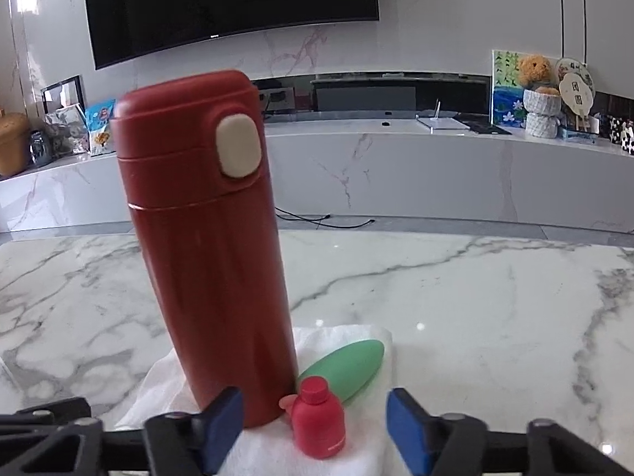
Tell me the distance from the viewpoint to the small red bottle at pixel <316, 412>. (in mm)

190 millimetres.

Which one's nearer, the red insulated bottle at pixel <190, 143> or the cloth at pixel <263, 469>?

The red insulated bottle.

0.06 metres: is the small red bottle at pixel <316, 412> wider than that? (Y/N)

N

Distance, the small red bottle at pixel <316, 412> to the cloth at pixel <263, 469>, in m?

Somewhere around 0.042 metres.

